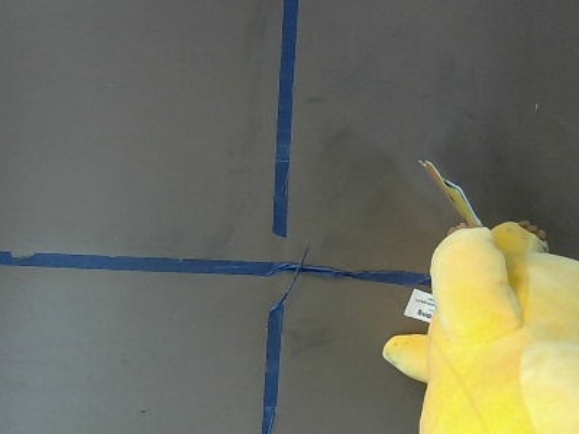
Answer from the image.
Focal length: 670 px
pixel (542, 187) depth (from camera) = 0.488 m
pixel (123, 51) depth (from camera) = 0.462 m
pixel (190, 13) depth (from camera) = 0.465 m
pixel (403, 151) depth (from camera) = 0.480 m
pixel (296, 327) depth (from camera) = 0.476 m
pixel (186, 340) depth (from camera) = 0.469 m
